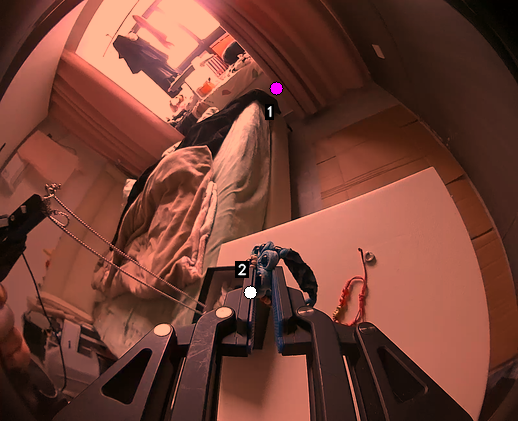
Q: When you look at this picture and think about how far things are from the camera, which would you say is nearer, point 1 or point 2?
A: Point 2.
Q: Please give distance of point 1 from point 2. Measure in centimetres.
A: 159.7 cm.
